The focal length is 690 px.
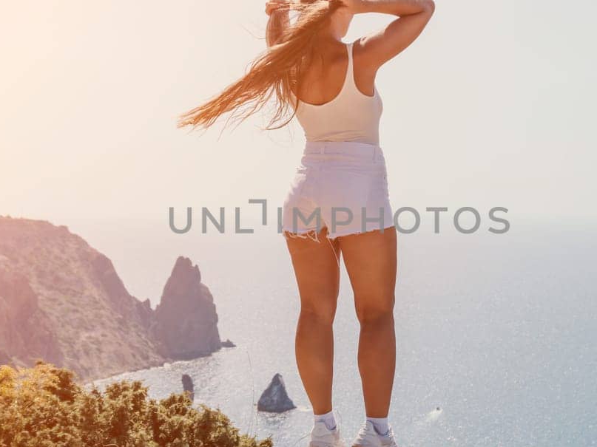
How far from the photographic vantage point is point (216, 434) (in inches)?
288

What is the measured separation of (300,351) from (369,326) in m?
0.47

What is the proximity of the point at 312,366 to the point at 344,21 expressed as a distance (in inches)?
86.3

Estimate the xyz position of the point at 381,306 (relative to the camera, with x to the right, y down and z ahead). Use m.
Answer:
(0.53, 0.52, 4.33)

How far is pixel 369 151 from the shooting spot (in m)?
4.23

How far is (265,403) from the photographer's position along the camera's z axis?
241 feet

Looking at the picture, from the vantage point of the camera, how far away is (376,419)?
4.51 meters

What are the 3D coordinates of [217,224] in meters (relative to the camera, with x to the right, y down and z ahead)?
(-0.66, 0.01, 5.76)

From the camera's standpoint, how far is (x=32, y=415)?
7.71 metres

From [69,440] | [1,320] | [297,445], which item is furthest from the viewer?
[1,320]

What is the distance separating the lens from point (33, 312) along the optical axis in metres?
77.1

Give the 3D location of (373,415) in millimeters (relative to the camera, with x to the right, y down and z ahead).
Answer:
(498, 1263, 4531)

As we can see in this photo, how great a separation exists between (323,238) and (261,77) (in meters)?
1.06

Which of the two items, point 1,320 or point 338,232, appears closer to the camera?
point 338,232

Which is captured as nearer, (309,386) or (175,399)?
(309,386)

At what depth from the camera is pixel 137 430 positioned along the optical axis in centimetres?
685

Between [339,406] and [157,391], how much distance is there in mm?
21554

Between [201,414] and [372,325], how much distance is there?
12.0 ft

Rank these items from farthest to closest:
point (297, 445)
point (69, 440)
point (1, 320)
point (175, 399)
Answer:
point (1, 320)
point (297, 445)
point (175, 399)
point (69, 440)

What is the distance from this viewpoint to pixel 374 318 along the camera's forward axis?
4372mm

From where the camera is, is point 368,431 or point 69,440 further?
point 69,440

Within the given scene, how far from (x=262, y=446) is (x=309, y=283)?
3832mm

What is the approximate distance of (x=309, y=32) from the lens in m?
4.12
